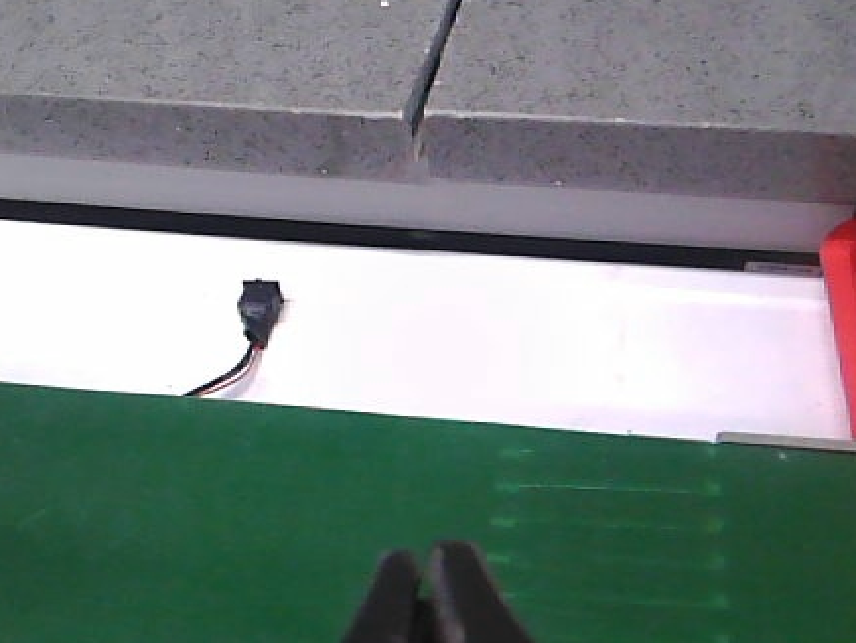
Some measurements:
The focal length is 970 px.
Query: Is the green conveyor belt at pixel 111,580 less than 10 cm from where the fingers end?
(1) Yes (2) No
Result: 2
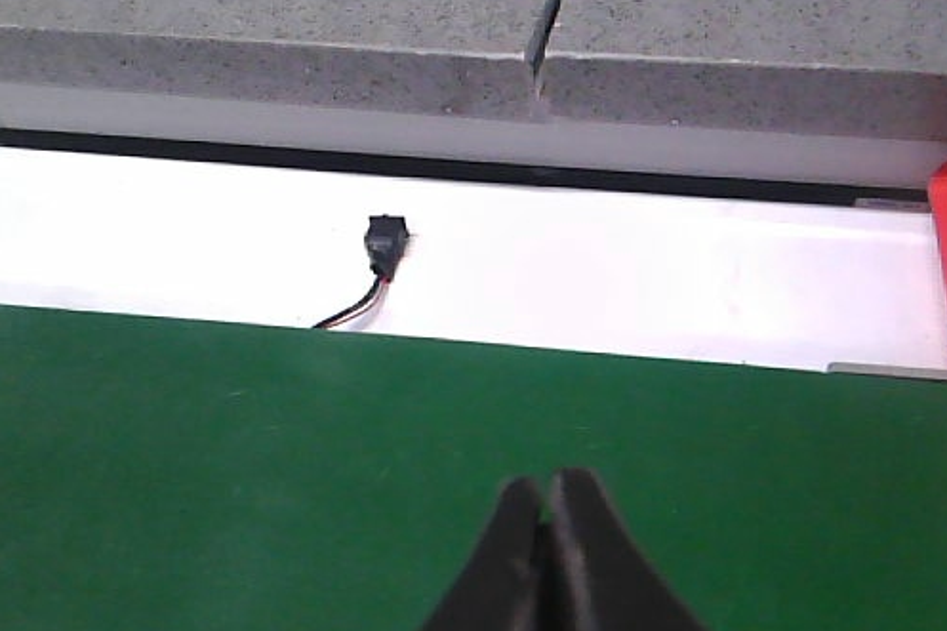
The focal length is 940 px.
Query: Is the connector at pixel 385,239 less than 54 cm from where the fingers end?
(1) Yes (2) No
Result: 1
